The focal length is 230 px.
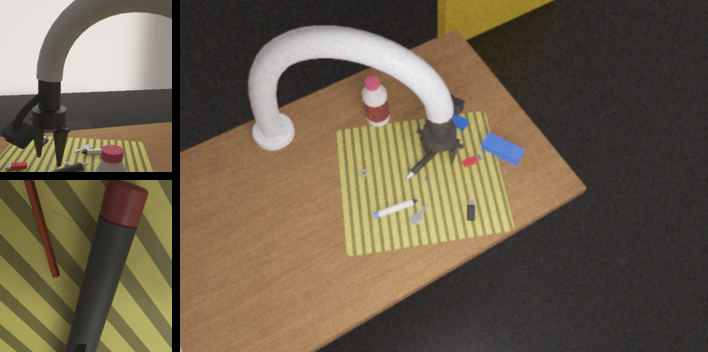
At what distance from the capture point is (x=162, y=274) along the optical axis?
10.8 centimetres

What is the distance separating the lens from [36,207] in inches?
3.96

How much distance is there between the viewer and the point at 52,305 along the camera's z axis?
0.406 ft

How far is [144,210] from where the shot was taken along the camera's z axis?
98mm

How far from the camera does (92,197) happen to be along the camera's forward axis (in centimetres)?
9.9

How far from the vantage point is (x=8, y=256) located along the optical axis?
0.115 metres
